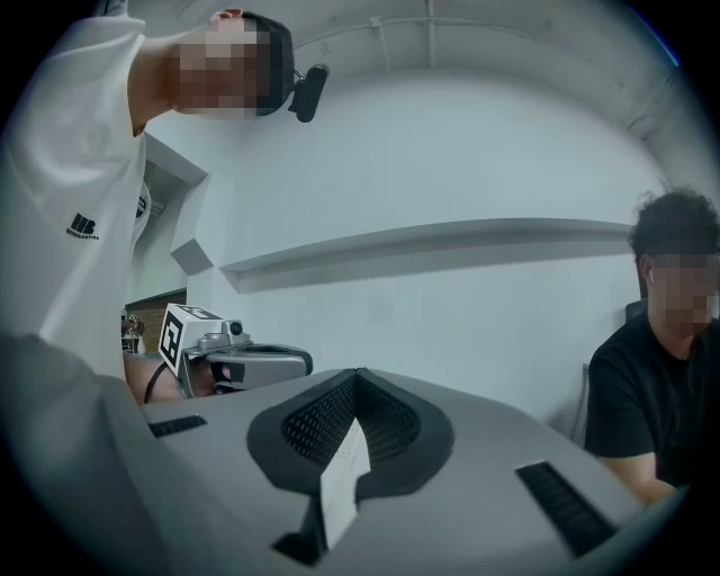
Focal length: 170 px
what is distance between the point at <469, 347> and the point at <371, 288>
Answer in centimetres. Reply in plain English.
~51.6 cm
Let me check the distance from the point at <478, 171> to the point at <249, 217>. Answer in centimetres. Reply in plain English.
It's about 123.7 cm.
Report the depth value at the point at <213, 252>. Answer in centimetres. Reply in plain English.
86.0 cm.
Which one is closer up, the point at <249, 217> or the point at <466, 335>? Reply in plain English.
Should be the point at <466, 335>.
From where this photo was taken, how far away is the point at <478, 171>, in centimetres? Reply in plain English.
That's 59.1 cm.
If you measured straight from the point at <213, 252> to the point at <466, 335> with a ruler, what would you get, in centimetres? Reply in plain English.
My estimate is 146.2 cm.
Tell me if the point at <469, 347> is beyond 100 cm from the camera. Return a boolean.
False
